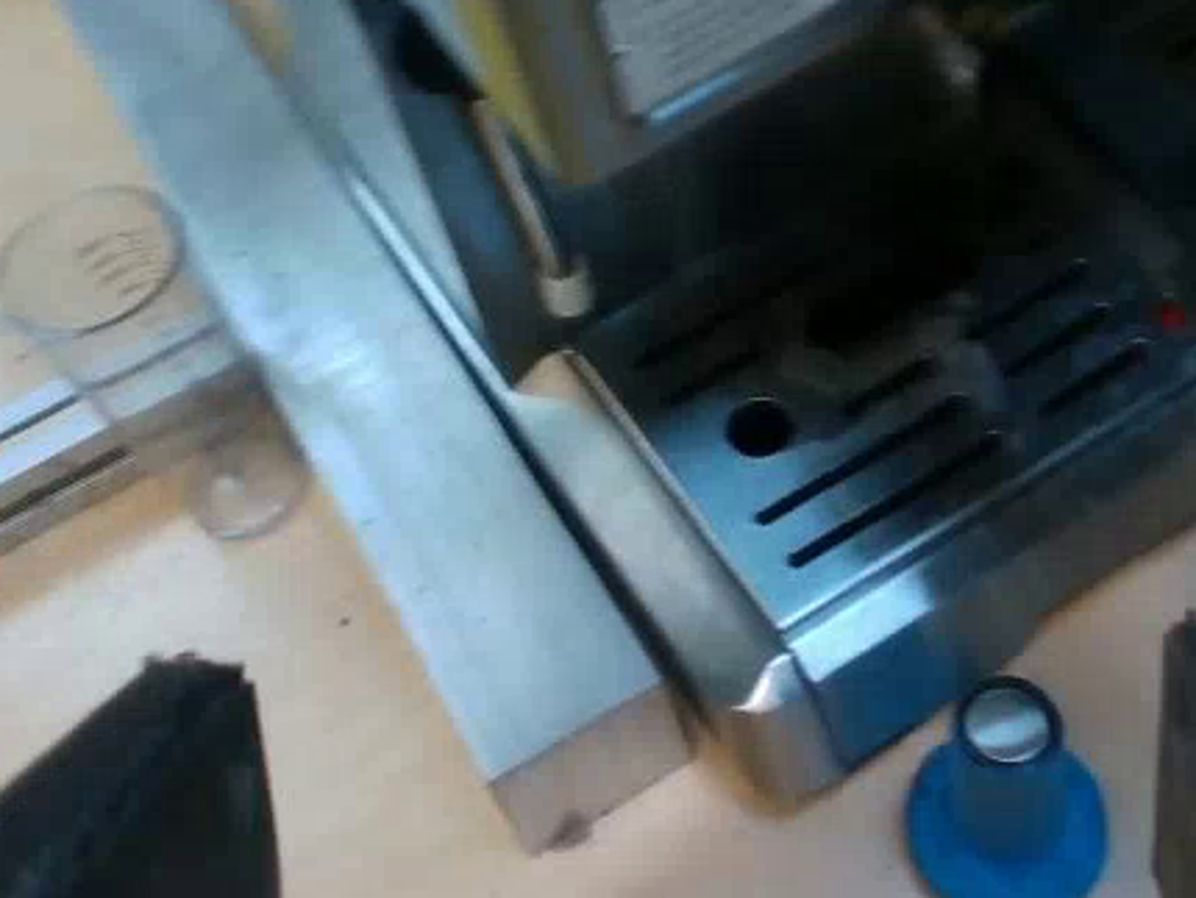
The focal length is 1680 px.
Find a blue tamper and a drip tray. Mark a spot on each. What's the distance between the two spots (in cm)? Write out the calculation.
Blue tamper: at (1005, 818), depth: about 39.5 cm
Drip tray: at (919, 440), depth: about 44.4 cm
Difference across the image: about 8.8 cm
Depth difference = 44.4 - 39.5 = 4.9 cm
Distance = sqrt(difference across the image^2 + depth difference^2) = sqrt(8.8^2 + 4.9^2) = 10.1 cm
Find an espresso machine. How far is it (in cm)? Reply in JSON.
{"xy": [938, 134], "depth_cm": 50.4}
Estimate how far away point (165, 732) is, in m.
0.101
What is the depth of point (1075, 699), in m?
0.455
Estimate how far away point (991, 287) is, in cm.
46.9
